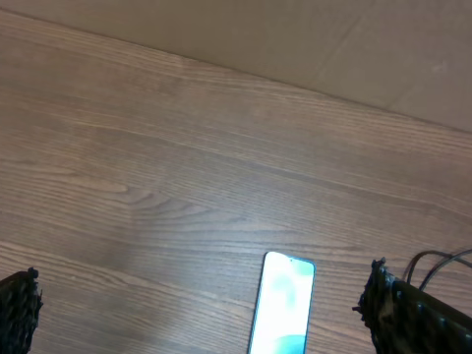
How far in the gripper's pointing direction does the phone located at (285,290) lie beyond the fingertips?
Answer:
About 0.27 m
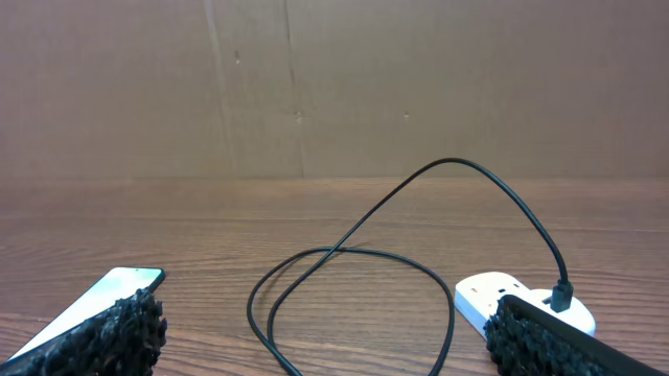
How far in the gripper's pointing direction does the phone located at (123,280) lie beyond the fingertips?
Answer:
About 0.24 m
